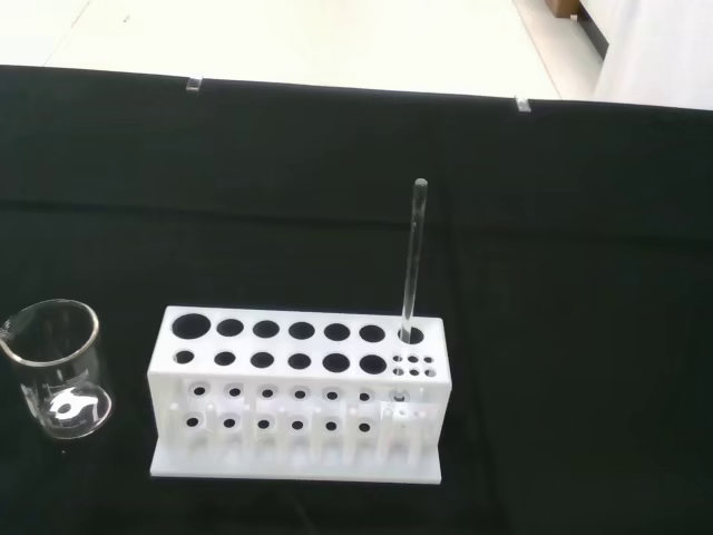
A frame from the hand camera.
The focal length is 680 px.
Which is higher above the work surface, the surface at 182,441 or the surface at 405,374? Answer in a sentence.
It's the surface at 405,374.
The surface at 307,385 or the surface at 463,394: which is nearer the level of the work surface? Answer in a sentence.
It's the surface at 463,394.
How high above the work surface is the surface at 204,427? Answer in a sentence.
Its height is 1.7 inches.
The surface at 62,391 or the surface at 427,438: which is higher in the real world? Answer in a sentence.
The surface at 62,391 is higher.
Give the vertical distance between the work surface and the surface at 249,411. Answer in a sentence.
It's 2.3 inches up.
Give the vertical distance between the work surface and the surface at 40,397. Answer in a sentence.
Its height is 2.1 inches.
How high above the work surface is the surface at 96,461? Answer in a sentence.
Its height is 0.0 inches.
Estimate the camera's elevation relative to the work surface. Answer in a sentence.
The camera is at 19.4 inches.
